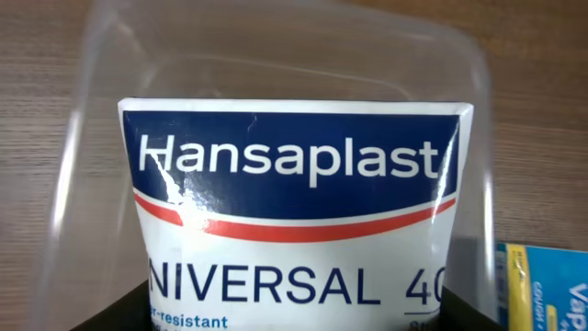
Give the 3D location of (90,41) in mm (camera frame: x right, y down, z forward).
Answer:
(-127, -77, 183)

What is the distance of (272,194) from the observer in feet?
0.196

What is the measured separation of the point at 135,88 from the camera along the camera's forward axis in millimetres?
183

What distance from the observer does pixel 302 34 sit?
20.3 centimetres

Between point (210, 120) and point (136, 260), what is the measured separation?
0.477ft

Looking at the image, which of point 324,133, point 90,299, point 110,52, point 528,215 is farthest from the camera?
point 528,215

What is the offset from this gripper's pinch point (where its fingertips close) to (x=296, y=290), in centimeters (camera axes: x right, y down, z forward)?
(0.1, -1.0, -3.7)

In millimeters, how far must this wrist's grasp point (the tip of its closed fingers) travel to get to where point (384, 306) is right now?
41

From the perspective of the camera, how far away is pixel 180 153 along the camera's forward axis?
0.197ft

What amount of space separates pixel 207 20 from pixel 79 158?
4.58 inches

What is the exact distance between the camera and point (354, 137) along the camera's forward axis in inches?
2.41

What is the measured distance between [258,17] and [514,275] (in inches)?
8.82

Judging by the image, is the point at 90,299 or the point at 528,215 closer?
the point at 90,299

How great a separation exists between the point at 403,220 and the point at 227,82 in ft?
0.526

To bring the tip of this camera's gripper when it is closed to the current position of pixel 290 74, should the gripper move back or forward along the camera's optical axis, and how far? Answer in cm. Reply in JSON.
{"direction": "forward", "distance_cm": 10.3}

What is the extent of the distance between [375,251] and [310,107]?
32mm

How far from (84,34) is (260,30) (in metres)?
0.109

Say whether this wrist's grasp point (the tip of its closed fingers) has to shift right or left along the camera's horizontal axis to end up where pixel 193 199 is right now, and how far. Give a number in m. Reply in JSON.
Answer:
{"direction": "left", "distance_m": 0.019}

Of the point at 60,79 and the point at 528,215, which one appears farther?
the point at 528,215

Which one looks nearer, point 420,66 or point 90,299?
point 90,299

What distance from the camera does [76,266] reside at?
6.48 inches

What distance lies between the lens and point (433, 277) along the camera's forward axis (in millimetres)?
61

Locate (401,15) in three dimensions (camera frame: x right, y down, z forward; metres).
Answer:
(0.077, -0.110, 0.216)

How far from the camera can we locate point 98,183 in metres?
0.172

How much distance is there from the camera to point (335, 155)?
6.1cm

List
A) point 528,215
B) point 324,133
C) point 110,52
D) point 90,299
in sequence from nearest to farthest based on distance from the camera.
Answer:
point 324,133 → point 90,299 → point 110,52 → point 528,215

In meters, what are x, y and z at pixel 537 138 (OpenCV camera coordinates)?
(0.178, -0.021, 0.217)
